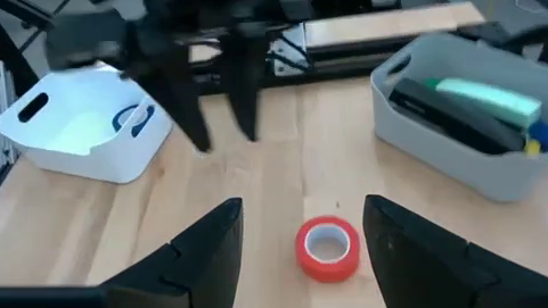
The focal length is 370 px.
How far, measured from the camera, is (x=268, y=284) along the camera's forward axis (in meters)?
0.358

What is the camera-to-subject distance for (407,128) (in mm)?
414

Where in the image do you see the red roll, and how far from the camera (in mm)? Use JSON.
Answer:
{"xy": [326, 248], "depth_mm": 373}

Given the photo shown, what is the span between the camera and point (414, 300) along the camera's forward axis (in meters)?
0.079

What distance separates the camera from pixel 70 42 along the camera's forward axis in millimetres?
182

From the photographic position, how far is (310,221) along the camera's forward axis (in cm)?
37.3

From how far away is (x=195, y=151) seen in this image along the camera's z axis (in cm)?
49.9

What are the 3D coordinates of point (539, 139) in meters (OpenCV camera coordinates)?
(0.284, -0.016, 0.398)

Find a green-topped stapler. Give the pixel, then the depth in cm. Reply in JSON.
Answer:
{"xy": [476, 100], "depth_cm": 42.1}

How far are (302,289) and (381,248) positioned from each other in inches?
10.91

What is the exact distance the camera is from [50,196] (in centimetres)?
47.8

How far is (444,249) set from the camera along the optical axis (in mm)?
72

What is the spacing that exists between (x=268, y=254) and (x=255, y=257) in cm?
1.3

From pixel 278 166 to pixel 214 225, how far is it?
14.85 inches

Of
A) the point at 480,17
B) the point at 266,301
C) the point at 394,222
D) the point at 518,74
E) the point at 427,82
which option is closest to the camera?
the point at 394,222

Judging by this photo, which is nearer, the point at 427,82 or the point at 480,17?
the point at 427,82

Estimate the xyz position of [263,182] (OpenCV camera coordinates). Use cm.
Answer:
(-1.3, 3.4, 44.6)

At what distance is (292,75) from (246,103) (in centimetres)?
30.5

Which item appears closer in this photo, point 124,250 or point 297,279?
point 297,279
